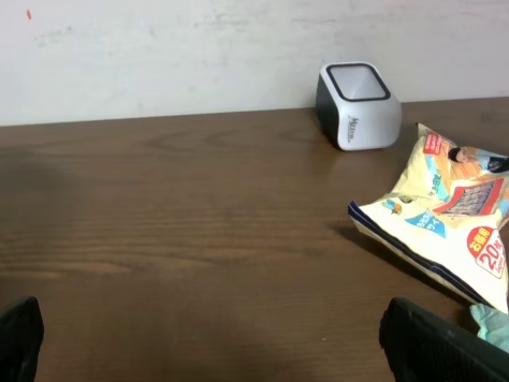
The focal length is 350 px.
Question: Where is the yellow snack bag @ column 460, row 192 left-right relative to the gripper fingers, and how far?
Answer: 24.2 centimetres to the right

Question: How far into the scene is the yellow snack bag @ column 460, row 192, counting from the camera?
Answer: 33.2 centimetres

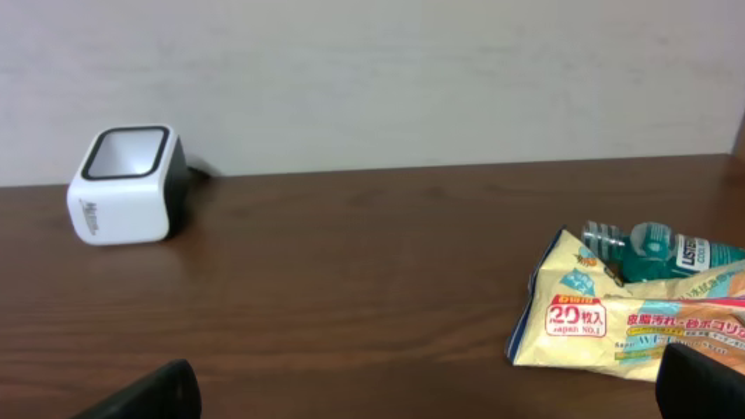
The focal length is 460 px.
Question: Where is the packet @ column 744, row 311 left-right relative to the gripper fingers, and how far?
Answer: 19.7 centimetres to the right

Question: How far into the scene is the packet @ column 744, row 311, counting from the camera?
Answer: 27.3 centimetres

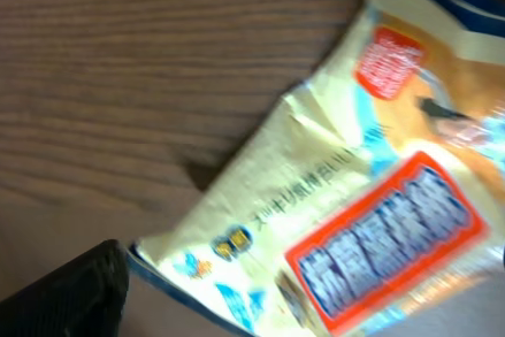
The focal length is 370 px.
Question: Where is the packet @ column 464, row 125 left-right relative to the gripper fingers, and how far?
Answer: 5.6 centimetres to the right

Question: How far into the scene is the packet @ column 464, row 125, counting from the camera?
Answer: 13.1 centimetres

